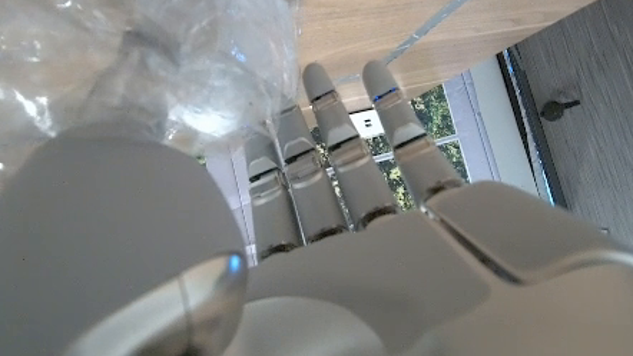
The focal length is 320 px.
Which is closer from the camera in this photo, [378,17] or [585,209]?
[378,17]

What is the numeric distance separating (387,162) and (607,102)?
1232 mm

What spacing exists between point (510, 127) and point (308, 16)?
1821 mm

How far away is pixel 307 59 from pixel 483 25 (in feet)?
0.620

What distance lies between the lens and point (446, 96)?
0.724m

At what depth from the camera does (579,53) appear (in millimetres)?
1407

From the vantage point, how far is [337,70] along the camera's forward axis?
0.334m

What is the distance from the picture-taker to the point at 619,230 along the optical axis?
148.6cm

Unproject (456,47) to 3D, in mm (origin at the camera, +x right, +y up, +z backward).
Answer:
(160, 140, -379)

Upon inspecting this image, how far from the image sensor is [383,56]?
0.330 metres

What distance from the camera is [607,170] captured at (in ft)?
4.766

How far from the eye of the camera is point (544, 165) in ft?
5.481

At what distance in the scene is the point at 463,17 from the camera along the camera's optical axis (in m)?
0.292

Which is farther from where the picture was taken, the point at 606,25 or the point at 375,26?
the point at 606,25

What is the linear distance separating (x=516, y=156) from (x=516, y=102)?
25.4cm

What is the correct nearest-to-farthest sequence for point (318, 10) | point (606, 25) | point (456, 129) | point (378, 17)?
point (318, 10) < point (378, 17) < point (456, 129) < point (606, 25)

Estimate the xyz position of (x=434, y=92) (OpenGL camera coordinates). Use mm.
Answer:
(256, 177, -721)

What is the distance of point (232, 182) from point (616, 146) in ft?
5.194

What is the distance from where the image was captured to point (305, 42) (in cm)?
24.1

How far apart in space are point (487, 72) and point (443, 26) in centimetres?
165.3

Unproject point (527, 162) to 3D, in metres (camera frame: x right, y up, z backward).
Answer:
(1.062, 0.082, -1.737)

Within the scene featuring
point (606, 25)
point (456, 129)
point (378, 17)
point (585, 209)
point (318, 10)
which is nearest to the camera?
point (318, 10)
